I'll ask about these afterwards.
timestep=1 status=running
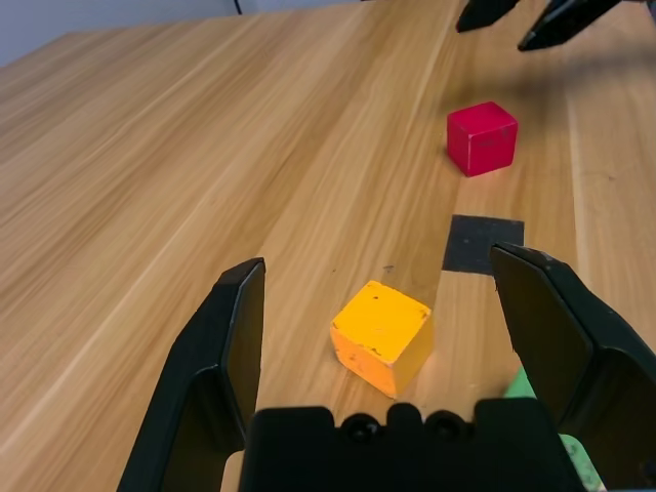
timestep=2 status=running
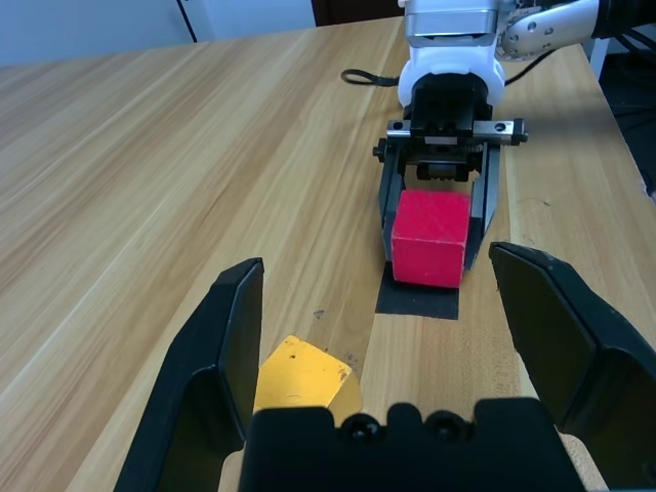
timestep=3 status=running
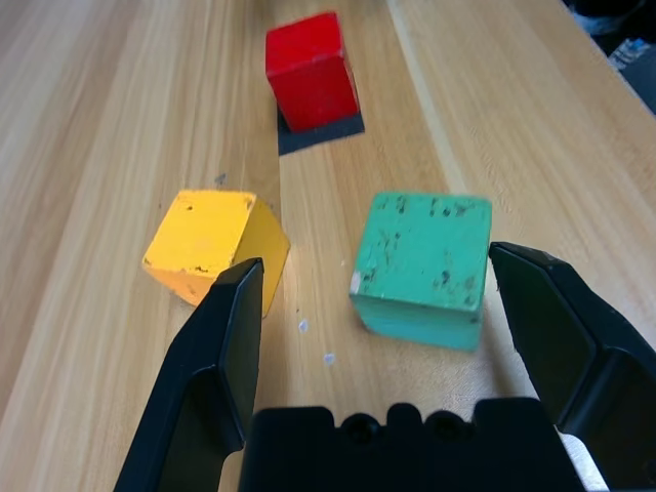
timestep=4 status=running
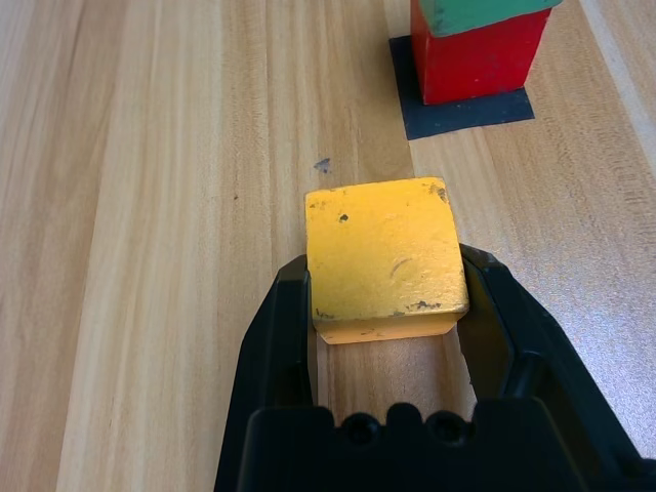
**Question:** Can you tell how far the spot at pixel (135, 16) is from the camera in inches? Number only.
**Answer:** 8.6

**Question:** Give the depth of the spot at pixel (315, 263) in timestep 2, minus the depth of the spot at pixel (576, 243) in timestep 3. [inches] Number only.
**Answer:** 5.4

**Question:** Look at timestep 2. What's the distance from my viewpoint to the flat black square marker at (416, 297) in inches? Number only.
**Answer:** 10.0

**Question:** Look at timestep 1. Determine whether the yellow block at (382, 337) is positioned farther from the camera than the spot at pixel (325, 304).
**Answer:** No

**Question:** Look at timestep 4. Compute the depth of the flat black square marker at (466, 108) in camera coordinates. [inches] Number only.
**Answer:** 6.4

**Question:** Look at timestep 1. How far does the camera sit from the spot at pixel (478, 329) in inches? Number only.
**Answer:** 9.2

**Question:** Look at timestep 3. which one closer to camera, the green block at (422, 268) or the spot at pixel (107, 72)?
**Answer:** green block at (422, 268)

